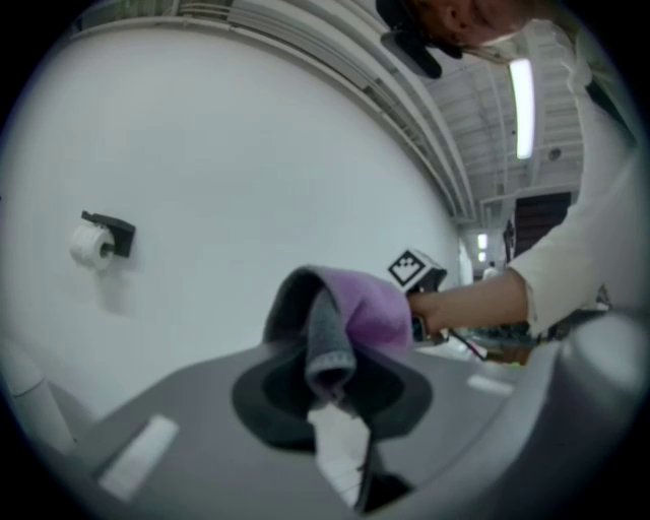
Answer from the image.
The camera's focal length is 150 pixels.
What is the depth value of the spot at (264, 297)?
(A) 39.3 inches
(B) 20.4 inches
(B)

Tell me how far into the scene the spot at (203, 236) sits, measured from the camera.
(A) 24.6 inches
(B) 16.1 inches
(B)

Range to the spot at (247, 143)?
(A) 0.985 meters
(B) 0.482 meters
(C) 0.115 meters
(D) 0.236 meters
(B)

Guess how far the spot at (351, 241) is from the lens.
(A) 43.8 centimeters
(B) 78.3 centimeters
(B)

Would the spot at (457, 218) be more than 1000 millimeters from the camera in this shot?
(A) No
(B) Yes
(B)

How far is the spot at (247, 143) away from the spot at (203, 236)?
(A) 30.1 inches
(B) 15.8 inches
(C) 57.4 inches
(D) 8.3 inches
(B)

